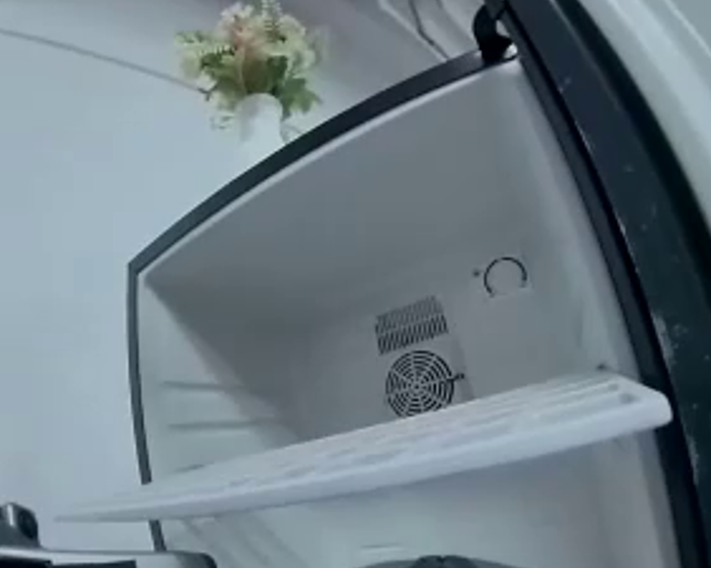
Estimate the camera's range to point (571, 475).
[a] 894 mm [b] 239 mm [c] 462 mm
b
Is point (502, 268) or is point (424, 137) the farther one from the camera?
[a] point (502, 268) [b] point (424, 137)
a
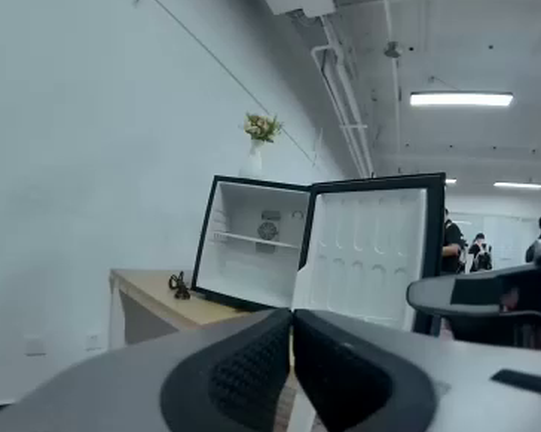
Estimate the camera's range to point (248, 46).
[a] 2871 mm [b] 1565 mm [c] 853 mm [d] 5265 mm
b
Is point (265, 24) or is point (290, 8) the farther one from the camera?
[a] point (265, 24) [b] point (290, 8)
a
